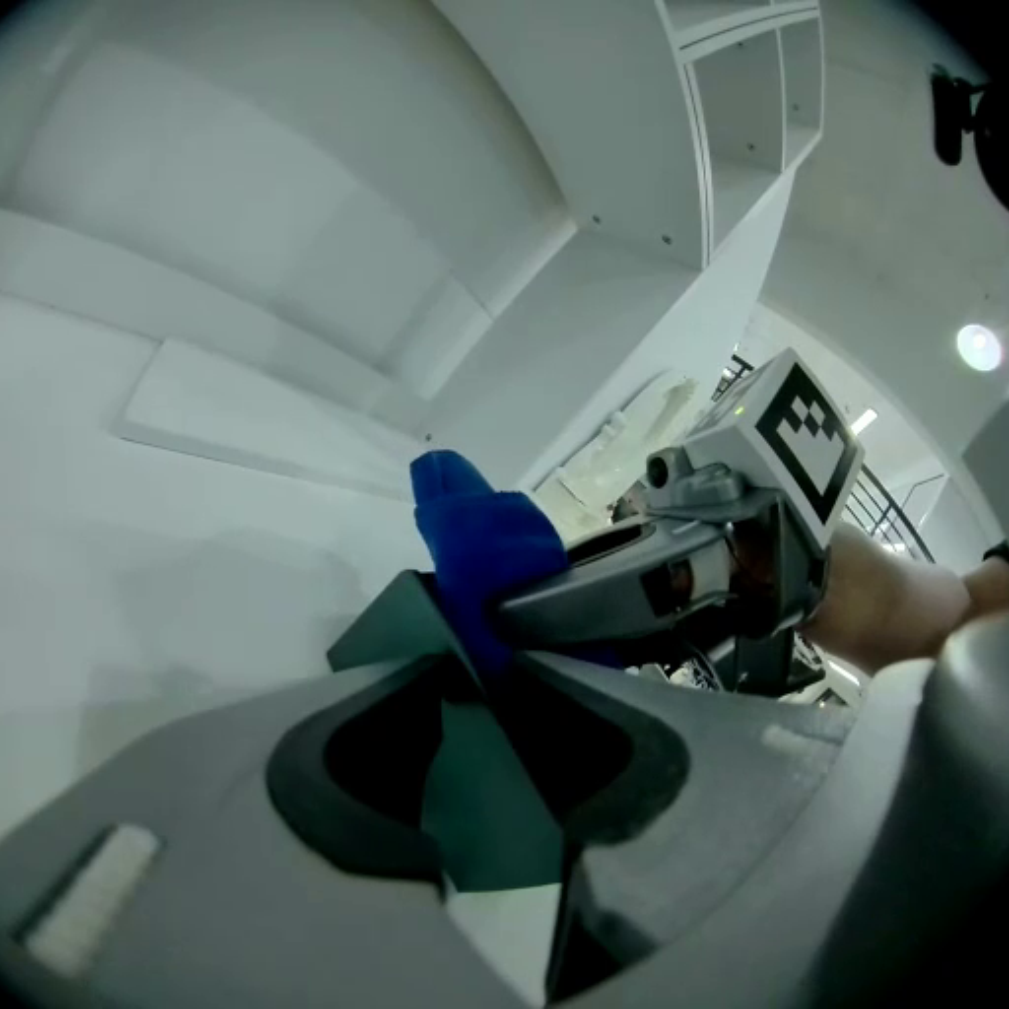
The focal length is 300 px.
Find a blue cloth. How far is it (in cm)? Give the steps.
Pixel: (489, 540)
Endpoints: (437, 575), (546, 520)
Size in pixels = √((546 − 437)² + (575 − 520)²) = 122 px
True size ≈ 5.7 cm
Distance = focal length × true size ÷ size in pixels = 300 × 5.7 ÷ 122 = 14.0 cm
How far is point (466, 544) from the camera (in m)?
0.13
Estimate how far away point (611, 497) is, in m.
1.46
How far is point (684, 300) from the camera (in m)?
0.31
